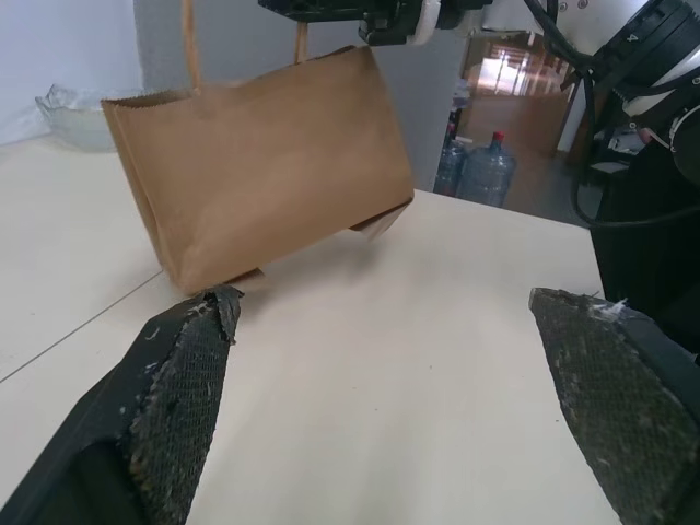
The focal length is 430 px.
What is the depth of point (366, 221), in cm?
35.4
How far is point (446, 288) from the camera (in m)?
0.393
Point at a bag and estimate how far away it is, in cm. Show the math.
Pixel: (246, 172)
Edges: (124, 167), (383, 83)
Size in the image = sqrt((383 - 124)^2 + (167 - 83)^2) = 272 px
Actual size: about 19.2 cm
Depth = focal length * actual size / size in the image = 430 * 19.2 / 272 = 30.4 cm
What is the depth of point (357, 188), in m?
0.327
